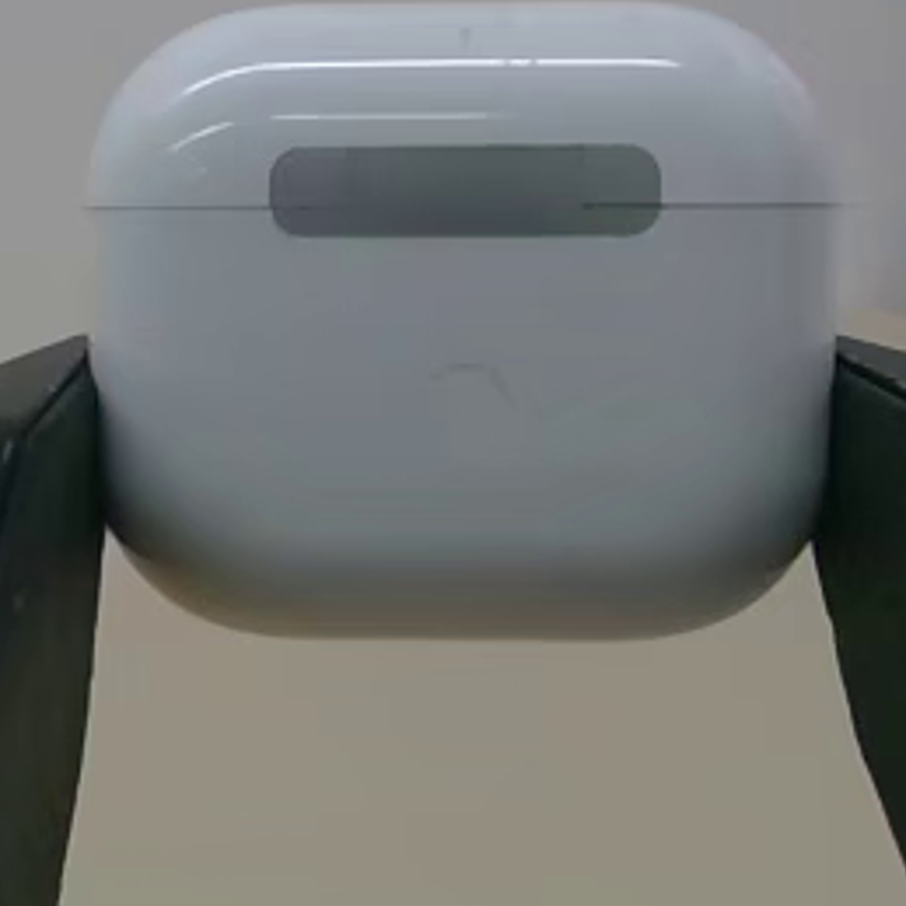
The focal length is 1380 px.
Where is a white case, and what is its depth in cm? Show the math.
Position in the image: (463, 316)
Edges: (96, 320), (830, 320)
Span in pixels = 830 - 96 = 734 px
Real span ~ 4.7 cm
Depth = focal length * real span / span in pixels = 1380 * 4.7 / 734 = 8.8 cm
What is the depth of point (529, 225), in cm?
8.6
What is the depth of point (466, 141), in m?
0.086
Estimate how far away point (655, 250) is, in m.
0.085
